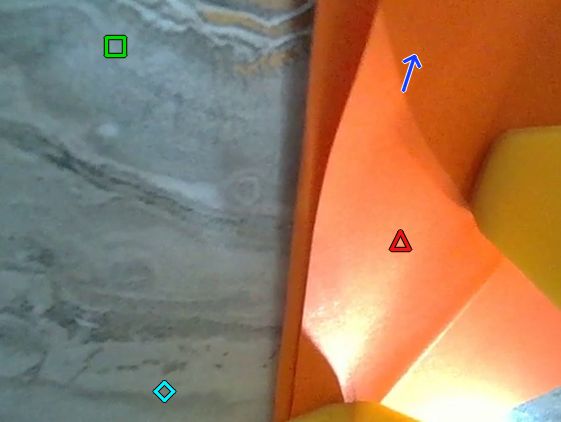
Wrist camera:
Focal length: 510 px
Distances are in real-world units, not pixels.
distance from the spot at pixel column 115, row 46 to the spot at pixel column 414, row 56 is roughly 3.6 cm
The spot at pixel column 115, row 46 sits 5.1 cm from the camera.
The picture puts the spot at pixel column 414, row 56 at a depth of 6.5 cm.
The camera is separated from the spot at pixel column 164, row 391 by 6.9 cm.
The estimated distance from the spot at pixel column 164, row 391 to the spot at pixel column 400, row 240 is 4.0 cm.
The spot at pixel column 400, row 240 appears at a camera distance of 7.7 cm.
